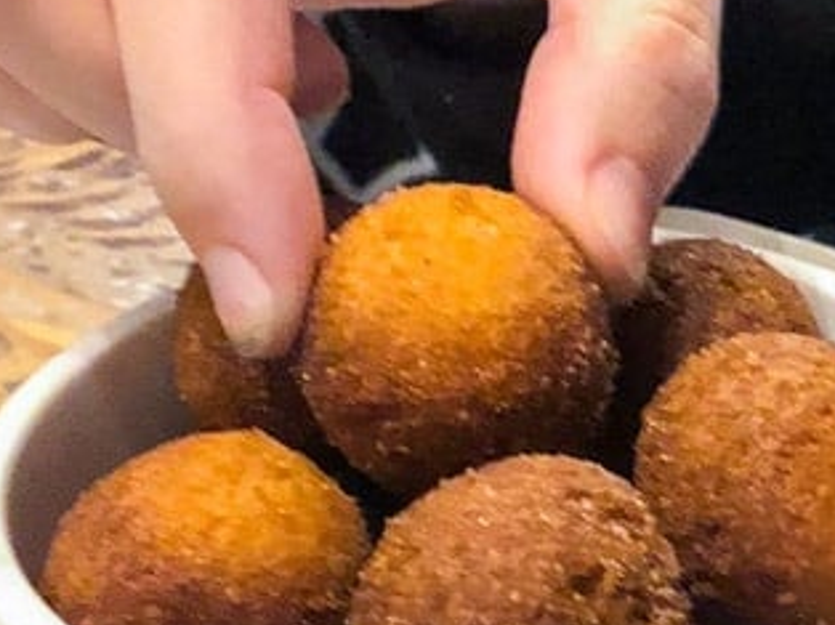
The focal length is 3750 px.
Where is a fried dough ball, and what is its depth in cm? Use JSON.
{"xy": [525, 599], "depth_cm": 41.4}
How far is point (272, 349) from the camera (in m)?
0.449
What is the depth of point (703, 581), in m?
0.438
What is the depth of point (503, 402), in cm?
44.0
